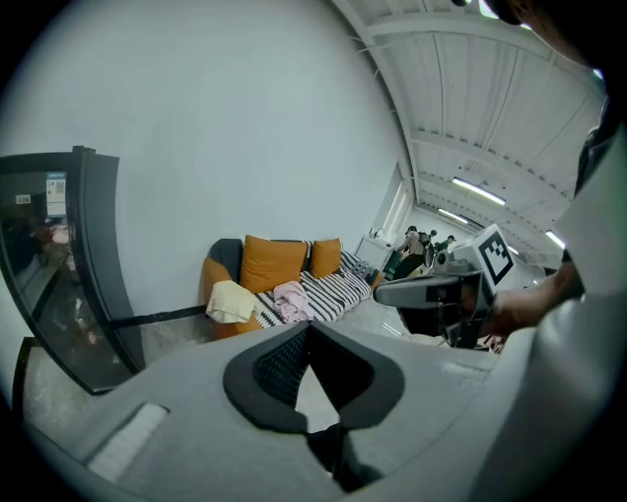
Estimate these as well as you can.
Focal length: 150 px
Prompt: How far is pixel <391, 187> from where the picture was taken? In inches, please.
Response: 121.7in

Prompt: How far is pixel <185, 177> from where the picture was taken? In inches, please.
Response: 21.5in

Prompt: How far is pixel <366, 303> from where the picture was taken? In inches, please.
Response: 80.4in

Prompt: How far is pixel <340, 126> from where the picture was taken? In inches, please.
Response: 43.3in

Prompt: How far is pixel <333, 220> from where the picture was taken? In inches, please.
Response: 66.2in

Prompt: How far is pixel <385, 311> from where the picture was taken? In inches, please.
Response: 78.7in

